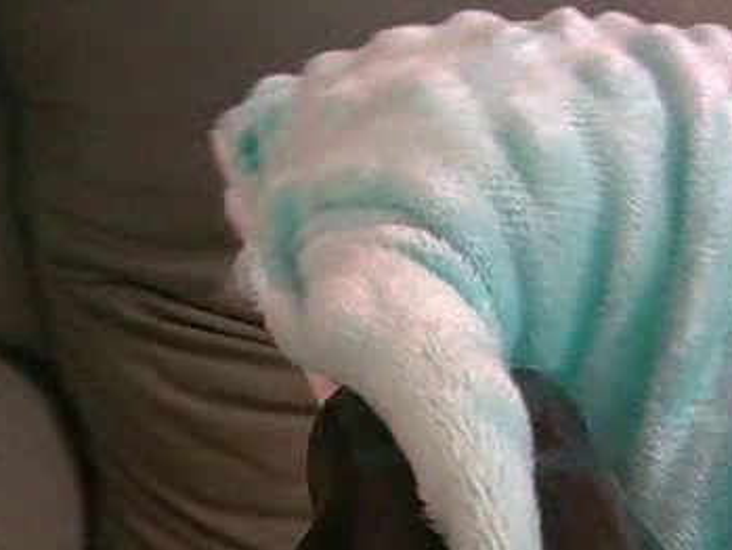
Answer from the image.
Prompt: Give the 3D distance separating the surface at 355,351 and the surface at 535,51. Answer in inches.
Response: Roughly 2.4 in

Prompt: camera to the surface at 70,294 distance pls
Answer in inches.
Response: Roughly 21.4 in

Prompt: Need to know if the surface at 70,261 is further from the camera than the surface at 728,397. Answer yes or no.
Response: Yes

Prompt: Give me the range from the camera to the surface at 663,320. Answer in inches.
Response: Roughly 3.8 in

